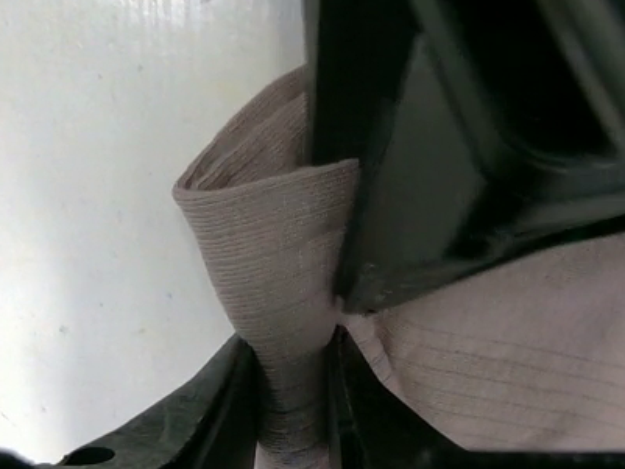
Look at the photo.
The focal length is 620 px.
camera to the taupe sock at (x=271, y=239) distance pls 4.9 inches
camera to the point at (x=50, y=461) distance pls 6.9 inches
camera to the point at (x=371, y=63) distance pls 4.6 inches
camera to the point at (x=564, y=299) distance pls 6.2 inches
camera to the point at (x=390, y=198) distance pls 3.3 inches
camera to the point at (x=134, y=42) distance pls 5.8 inches
